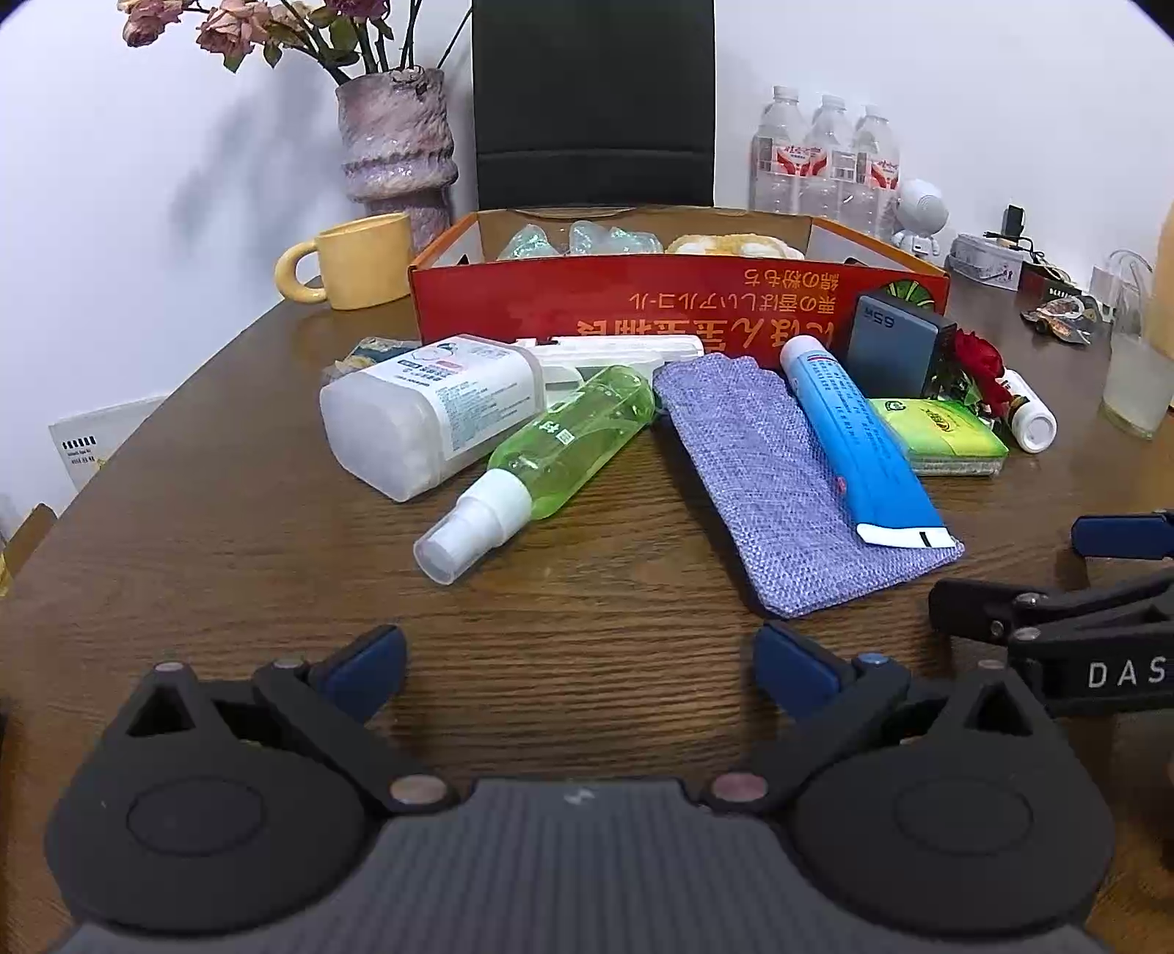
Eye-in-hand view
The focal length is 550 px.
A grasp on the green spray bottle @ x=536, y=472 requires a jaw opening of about 1.3 in.
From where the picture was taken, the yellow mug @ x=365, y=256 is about 17.0 in away.
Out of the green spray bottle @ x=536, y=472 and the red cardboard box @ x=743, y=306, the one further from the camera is the red cardboard box.
